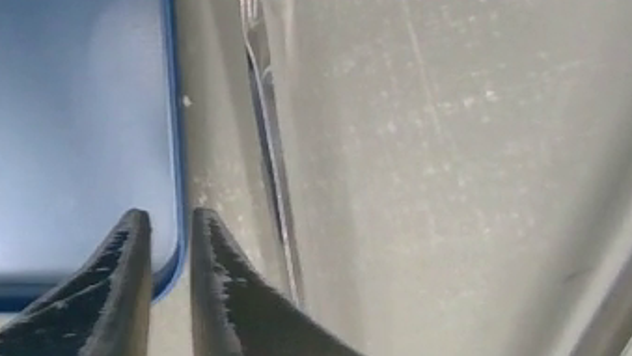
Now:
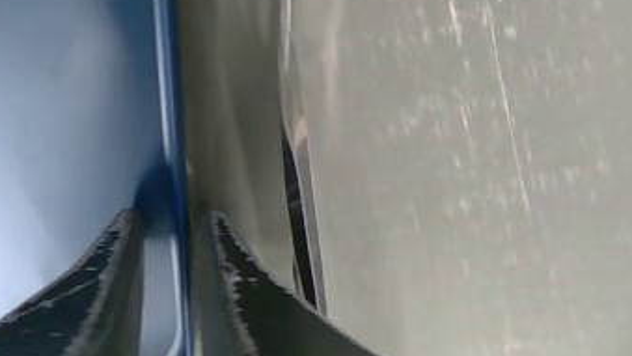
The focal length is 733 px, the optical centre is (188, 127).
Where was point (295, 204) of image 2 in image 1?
[267, 128]
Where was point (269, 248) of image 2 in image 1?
[248, 164]
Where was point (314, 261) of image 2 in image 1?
[277, 167]
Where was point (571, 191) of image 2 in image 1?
[469, 115]
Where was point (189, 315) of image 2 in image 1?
[189, 220]
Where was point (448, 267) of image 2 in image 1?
[382, 177]
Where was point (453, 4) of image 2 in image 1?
out of view
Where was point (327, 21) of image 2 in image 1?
out of view
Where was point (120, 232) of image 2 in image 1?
on the gripper
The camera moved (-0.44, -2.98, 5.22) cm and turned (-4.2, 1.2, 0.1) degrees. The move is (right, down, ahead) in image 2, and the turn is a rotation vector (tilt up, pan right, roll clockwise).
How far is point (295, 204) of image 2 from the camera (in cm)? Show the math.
Match in image 1: (267, 128)
Lens distortion: small
With the camera's turn undone = (267, 128) rotated by (4.2, -1.2, -0.1) degrees = (252, 74)
Disparity in y = 74 - 204 = -130 px
Pixels from centre = 74 - 127 = -53 px
Depth = (focal length × move down - pixels from centre × move ahead) / disparity = (733 × (-2.98) - (-53) × 5.22) / (-130) = (-2184.34 - (-276.66)) / (-130) = -1907.68 / (-130) = 14.7 cm
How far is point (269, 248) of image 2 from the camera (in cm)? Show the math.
Match in image 1: (248, 164)
Lens distortion: small
With the camera's turn undone = (248, 164) rotated by (4.2, -1.2, -0.1) degrees = (233, 110)
Disparity in y = 110 - 248 = -138 px
Pixels from centre = 110 - 127 = -17 px
Depth = (focal length × move down - pixels from centre × move ahead) / disparity = (733 × (-2.98) - (-17) × 5.22) / (-138) = (-2184.34 - (-88.74)) / (-138) = -2095.6 / (-138) = 15.2 cm
